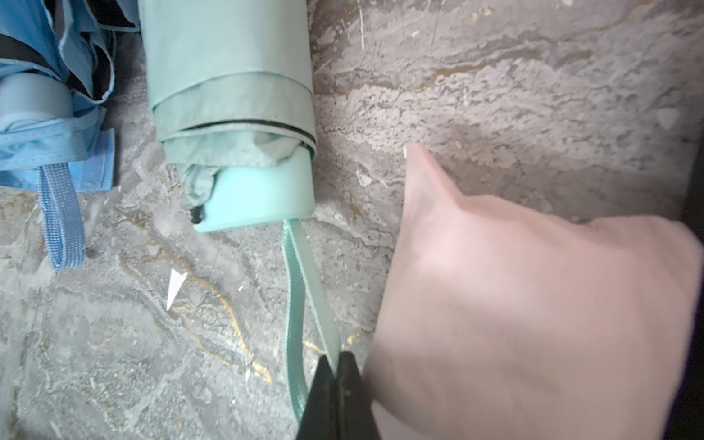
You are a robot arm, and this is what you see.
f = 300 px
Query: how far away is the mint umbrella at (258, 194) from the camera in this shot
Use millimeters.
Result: Roughly 91 mm.
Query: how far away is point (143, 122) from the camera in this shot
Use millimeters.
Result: Roughly 157 mm.
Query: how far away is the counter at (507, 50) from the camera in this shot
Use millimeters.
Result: Roughly 108 mm.
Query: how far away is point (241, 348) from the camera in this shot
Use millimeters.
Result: Roughly 137 mm.
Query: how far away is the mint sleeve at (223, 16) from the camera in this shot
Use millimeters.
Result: Roughly 95 mm.
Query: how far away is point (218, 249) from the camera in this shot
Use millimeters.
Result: Roughly 142 mm.
